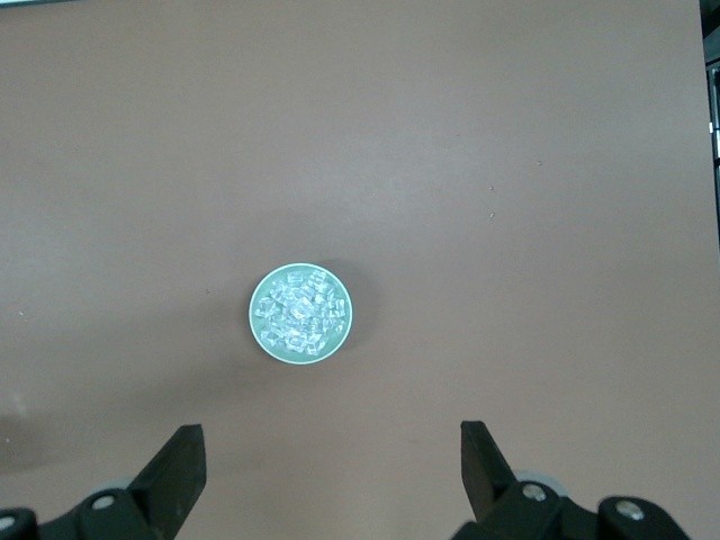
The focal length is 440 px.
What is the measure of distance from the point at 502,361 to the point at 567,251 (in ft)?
0.63

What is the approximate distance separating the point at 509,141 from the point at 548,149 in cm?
6.1

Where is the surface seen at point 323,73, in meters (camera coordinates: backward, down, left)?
(-0.594, -0.272, 0.054)

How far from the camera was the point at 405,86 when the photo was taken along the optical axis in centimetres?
60.5

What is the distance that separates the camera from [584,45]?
2.040 feet

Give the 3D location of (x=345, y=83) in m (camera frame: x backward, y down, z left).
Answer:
(-0.598, -0.259, 0.023)

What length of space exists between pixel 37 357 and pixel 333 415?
0.42m

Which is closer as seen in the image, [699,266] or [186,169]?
[186,169]

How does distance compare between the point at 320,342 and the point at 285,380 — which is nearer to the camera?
the point at 320,342

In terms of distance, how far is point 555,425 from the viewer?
0.67 metres

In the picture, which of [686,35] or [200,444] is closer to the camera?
[200,444]

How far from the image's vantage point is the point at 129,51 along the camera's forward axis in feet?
1.87

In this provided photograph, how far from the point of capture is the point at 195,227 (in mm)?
598

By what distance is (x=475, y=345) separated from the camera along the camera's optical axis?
0.65 m

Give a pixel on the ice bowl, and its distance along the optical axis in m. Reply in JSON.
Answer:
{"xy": [300, 314], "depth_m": 0.582}

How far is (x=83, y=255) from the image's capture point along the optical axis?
588 mm

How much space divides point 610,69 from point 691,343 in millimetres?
442

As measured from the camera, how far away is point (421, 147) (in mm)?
615
